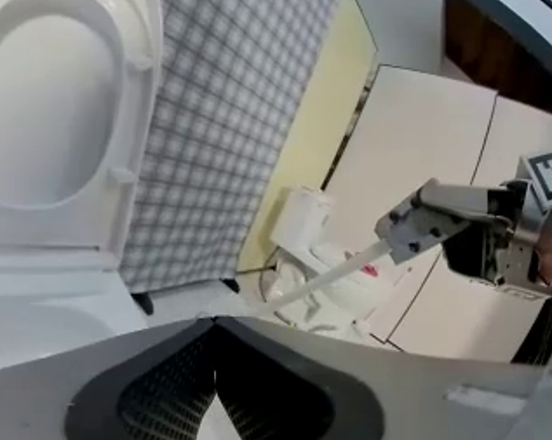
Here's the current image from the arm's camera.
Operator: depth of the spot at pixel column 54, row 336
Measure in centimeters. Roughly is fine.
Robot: Roughly 28 centimeters.
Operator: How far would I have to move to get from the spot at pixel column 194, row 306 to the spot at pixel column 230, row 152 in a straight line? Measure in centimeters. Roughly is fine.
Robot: Roughly 69 centimeters.
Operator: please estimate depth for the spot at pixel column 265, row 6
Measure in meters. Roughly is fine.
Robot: Roughly 0.76 meters.
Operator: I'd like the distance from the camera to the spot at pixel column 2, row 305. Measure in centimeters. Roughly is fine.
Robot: Roughly 22 centimeters.
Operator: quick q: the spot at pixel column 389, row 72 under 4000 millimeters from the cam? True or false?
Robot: True.
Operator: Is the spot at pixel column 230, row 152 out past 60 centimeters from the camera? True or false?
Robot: True.
